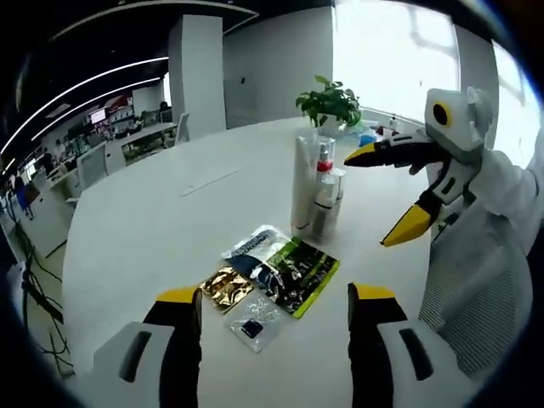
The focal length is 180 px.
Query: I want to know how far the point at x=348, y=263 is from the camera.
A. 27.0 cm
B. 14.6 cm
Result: A.
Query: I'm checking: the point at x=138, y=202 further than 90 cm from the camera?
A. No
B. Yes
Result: A.
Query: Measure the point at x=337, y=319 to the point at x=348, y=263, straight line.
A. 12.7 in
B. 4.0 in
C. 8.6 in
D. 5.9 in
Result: B.
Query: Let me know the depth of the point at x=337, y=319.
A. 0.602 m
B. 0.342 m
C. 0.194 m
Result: C.
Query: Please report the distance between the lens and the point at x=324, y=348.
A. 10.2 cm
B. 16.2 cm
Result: B.
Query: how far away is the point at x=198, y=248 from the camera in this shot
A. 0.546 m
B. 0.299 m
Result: B.
